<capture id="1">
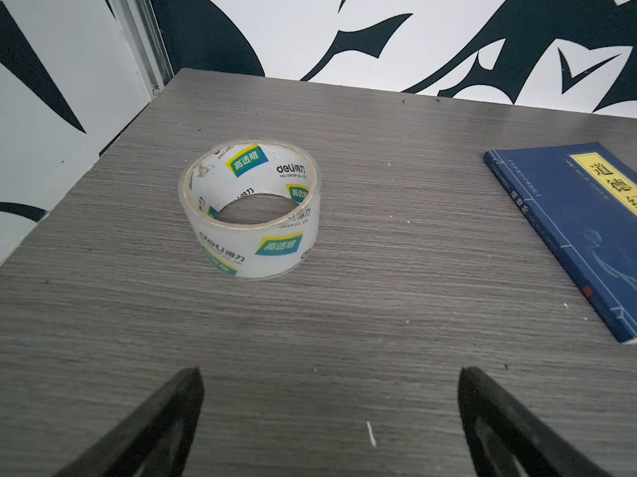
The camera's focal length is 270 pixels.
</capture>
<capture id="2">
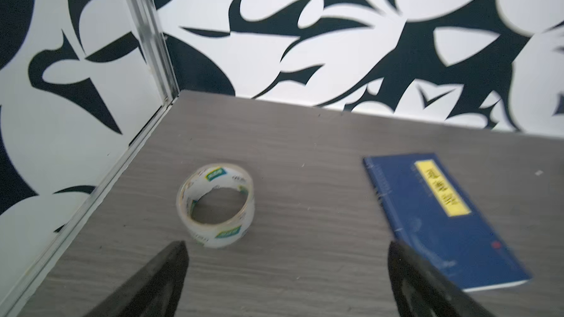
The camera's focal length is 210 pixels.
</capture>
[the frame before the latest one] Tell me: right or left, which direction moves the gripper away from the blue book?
left

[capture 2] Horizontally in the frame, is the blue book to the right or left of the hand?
right

